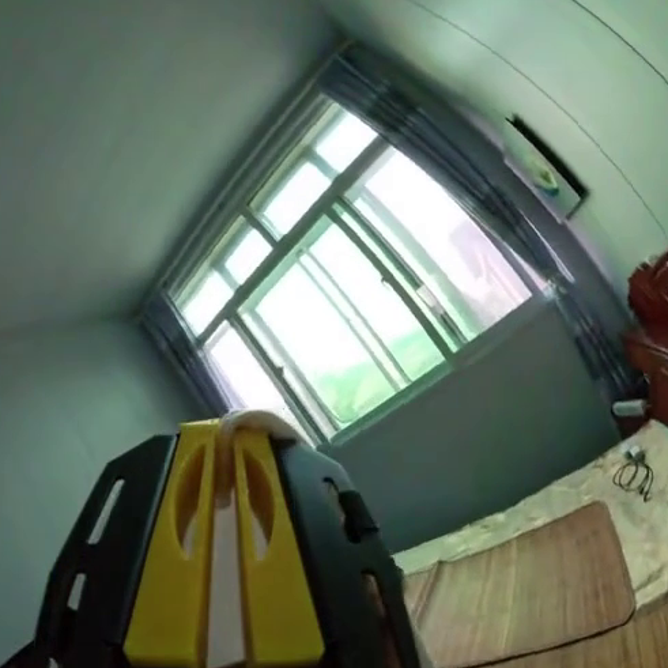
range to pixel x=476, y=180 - 2752 millimeters
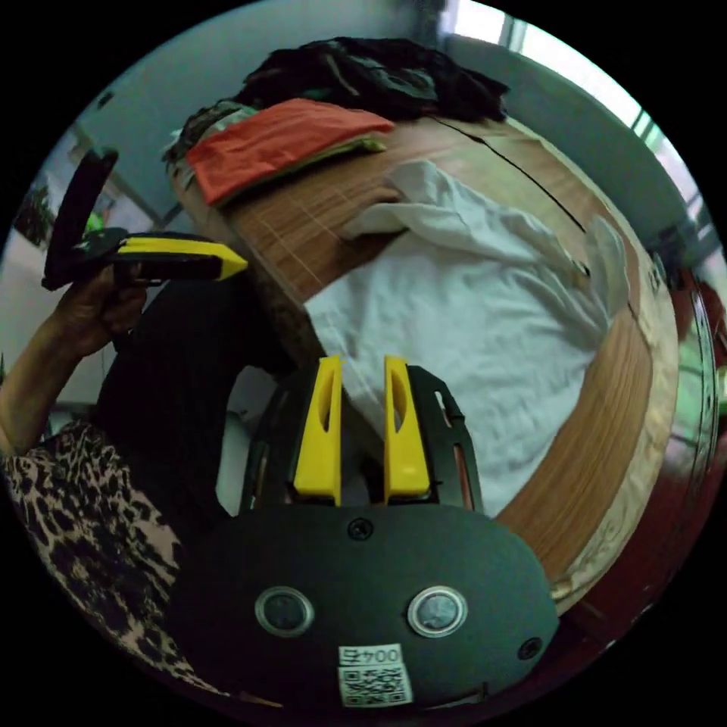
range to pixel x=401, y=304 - 331 millimeters
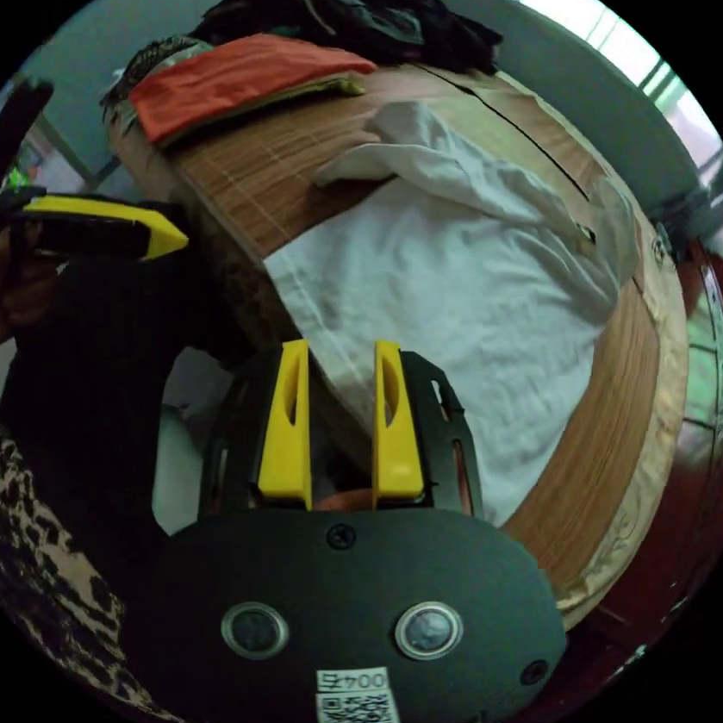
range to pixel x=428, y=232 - 316 millimeters
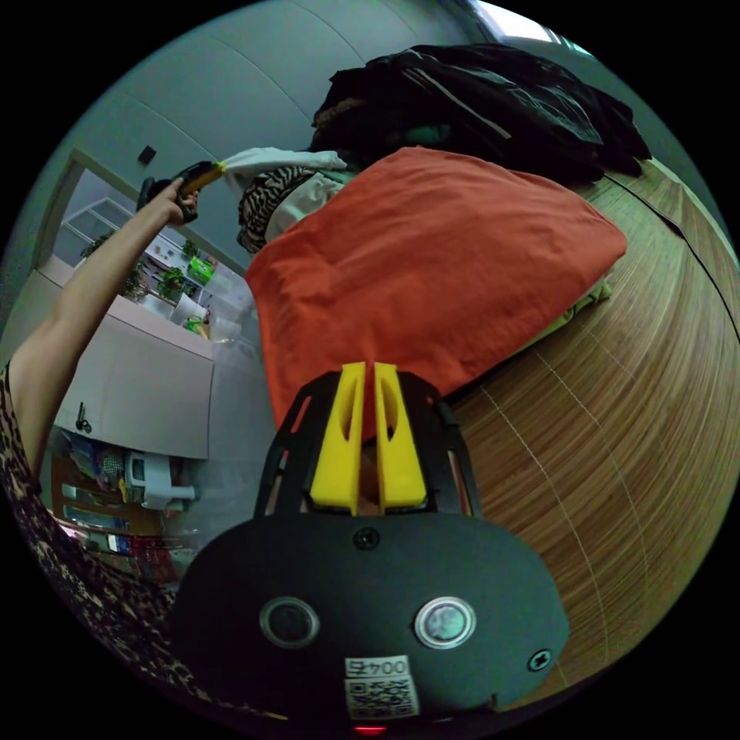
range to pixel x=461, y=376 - 213 millimeters
